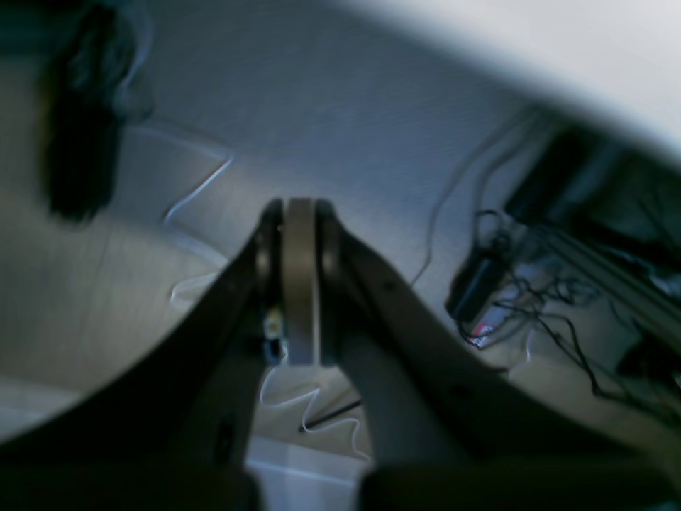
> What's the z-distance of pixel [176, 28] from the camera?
~589 mm
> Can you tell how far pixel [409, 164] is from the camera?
~778 mm
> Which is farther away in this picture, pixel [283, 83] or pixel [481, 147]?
pixel [481, 147]
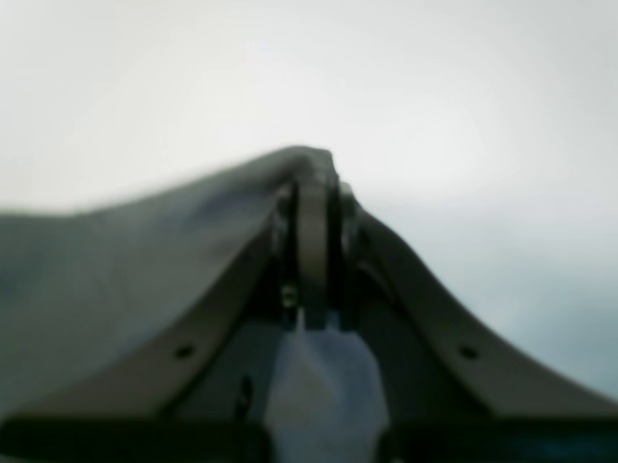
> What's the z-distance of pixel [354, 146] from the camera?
~242 mm
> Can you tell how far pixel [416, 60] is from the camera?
~250 mm
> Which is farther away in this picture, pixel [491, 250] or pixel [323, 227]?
pixel [491, 250]
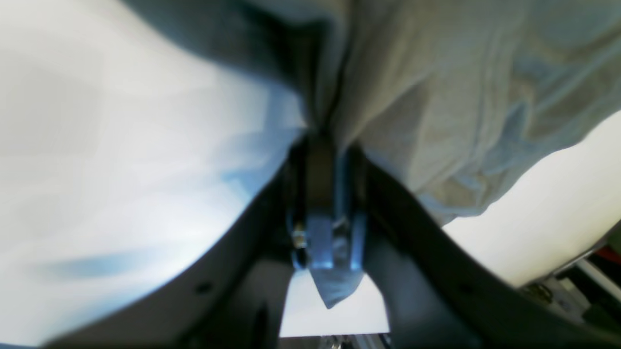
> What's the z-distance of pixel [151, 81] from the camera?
~90 mm
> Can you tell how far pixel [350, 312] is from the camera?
~382 mm
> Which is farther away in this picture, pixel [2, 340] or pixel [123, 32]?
pixel [2, 340]
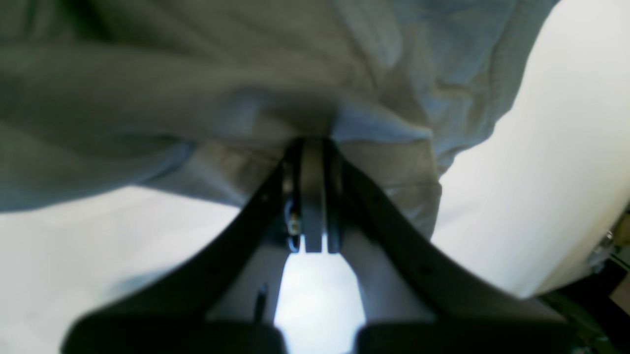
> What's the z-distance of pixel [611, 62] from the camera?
~223 mm
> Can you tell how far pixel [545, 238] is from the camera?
~422 mm
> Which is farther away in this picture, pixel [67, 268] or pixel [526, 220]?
pixel [526, 220]
